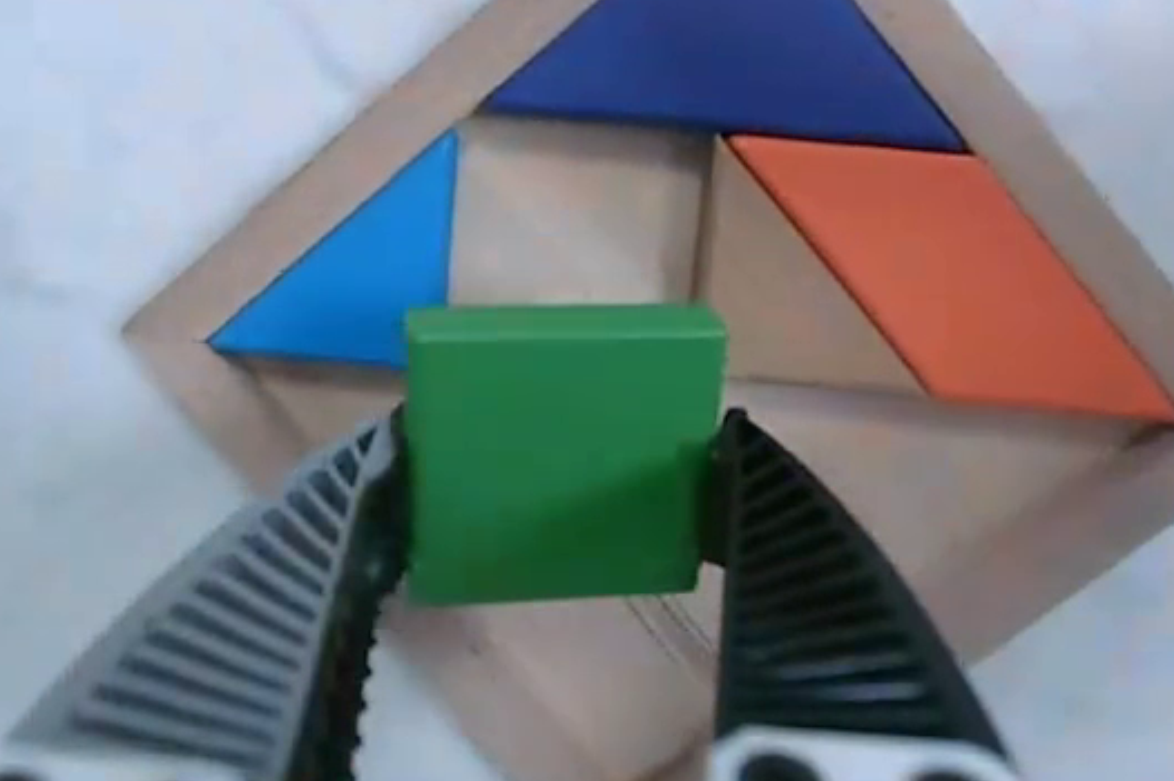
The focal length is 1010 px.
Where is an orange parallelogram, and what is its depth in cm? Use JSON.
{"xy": [945, 273], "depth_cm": 14.2}
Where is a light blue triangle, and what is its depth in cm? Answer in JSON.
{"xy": [364, 273], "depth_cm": 14.9}
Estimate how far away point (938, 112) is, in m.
0.139
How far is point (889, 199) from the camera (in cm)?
14.1
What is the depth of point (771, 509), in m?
0.105
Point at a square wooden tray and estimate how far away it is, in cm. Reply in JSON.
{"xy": [286, 230], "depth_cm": 15.0}
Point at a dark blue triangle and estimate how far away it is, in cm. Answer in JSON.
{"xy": [735, 25], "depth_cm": 13.9}
